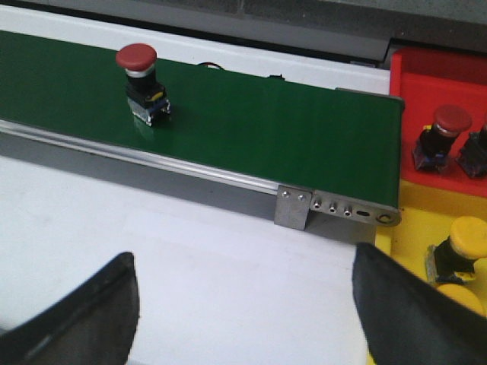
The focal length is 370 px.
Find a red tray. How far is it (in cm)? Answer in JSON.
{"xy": [431, 79], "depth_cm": 55.2}
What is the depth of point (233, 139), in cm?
39.1
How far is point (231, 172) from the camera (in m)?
0.37
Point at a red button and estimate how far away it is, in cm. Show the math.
Position in the image: (138, 56)
Endpoints: (116, 57), (156, 57)
Size in the image = 156 - 116 = 40 px
Physical size: about 3.8 cm
Distance from the camera = focal length * physical size / size in the image = 370 * 3.8 / 40 = 35.1 cm
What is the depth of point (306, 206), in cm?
36.4
